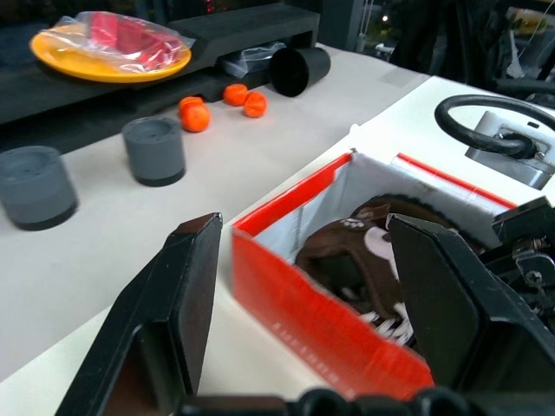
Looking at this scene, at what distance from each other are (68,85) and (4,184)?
0.157m

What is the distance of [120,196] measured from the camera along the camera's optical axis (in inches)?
14.39

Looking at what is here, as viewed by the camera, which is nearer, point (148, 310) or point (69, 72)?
point (148, 310)

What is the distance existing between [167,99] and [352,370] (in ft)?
1.447

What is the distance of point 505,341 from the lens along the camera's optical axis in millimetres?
61

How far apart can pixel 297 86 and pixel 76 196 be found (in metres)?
0.396

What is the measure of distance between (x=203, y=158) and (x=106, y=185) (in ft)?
0.381

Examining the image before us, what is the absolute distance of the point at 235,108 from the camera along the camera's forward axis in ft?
1.777

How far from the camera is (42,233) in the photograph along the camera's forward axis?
1.052 feet

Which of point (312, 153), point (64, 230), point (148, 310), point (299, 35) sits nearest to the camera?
point (148, 310)

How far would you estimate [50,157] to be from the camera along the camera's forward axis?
329mm

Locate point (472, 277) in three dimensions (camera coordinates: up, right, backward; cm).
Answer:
(-1.4, 3.8, -6.7)

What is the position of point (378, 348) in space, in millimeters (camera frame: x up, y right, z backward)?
(-77, 55, -186)

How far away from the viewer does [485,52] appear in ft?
3.052

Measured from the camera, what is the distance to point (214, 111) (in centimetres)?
52.9

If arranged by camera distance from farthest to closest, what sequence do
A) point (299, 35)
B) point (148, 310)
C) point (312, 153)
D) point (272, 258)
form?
point (299, 35) → point (312, 153) → point (272, 258) → point (148, 310)

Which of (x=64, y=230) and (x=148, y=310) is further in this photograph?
(x=64, y=230)

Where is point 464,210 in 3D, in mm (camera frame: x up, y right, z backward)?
(-2, 143, -261)

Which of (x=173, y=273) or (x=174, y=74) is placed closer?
(x=173, y=273)

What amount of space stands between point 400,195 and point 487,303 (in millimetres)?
241

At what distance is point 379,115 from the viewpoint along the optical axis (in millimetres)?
549

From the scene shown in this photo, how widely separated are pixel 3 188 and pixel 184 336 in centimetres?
34.0

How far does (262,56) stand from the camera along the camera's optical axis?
570 millimetres
